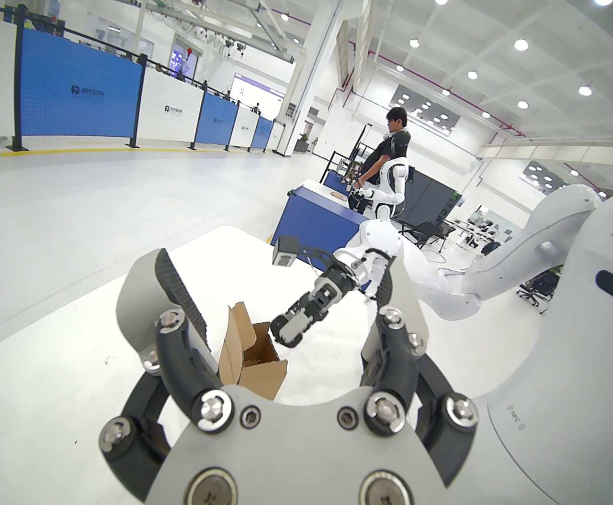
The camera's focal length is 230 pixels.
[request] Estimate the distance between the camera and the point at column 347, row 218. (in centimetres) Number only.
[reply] 121
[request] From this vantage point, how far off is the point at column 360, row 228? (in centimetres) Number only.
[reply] 43
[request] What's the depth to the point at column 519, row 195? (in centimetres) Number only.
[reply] 619
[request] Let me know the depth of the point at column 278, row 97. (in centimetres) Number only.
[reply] 654
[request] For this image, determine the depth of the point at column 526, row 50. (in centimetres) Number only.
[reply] 353
